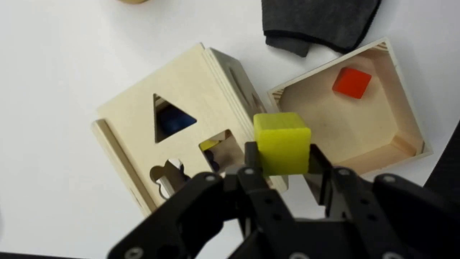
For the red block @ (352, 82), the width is 3.4cm.
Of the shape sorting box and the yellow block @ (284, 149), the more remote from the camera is the shape sorting box.
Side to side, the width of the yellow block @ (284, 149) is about 3.1cm.
